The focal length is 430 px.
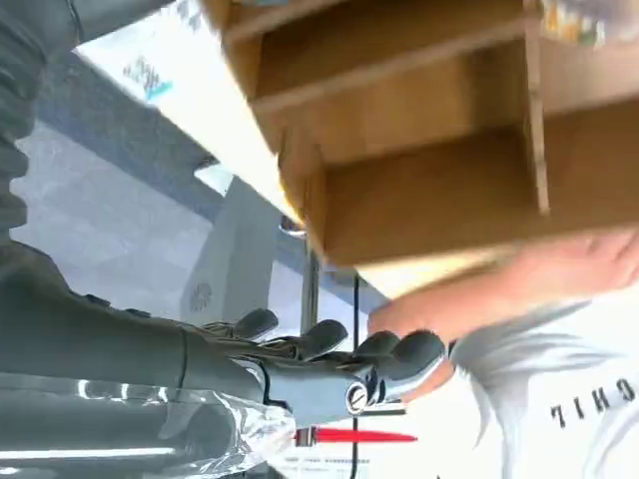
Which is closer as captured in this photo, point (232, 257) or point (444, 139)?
point (444, 139)

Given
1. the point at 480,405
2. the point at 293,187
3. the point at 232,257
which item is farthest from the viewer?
the point at 232,257

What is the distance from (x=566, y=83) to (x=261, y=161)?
22.4cm

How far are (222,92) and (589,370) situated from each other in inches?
28.37

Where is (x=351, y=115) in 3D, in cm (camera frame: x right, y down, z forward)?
(1.6, -6.1, 21.2)

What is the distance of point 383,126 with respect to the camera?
0.216m

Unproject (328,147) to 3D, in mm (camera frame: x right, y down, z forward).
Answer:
(5, -49, 229)

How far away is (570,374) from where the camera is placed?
27.43 inches

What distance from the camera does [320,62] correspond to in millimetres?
162

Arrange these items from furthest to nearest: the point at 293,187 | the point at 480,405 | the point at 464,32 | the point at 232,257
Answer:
the point at 232,257, the point at 480,405, the point at 293,187, the point at 464,32

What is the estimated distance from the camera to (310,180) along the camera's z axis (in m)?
0.213

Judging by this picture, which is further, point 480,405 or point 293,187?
point 480,405

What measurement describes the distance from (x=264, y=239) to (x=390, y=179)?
123.4 centimetres

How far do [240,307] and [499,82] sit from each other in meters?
1.164

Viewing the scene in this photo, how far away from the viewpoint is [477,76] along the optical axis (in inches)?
7.43

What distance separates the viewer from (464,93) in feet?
0.646

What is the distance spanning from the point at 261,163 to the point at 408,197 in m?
0.174

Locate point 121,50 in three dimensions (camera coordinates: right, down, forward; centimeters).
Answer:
(-10.7, -10.2, 23.0)

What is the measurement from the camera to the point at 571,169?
0.186 m

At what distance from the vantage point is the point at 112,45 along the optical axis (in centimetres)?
22.8

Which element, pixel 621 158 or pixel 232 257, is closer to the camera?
pixel 621 158

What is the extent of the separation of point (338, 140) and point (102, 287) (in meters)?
2.562

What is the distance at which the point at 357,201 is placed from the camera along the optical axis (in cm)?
22.4
